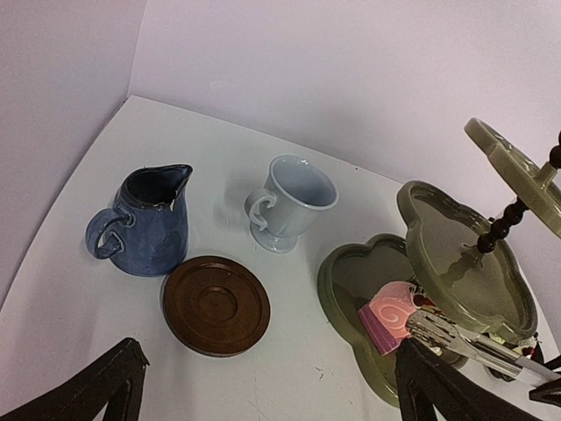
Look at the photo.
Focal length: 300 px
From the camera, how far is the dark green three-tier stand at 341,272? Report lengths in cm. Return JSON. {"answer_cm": 38.1}
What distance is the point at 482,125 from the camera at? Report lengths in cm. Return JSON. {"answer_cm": 22.3}
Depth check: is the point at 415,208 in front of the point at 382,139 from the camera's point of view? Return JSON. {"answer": true}
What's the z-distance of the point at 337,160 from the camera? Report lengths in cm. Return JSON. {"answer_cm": 60.9}
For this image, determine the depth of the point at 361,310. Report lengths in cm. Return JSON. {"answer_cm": 33.6}
